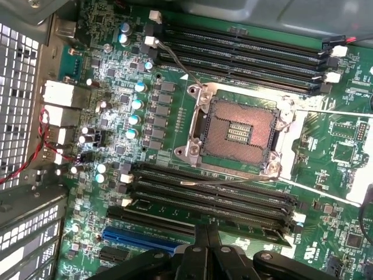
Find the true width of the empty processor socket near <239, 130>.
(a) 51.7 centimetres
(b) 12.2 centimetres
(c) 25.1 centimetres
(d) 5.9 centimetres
d
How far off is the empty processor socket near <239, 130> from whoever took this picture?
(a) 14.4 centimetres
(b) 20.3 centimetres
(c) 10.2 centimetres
b
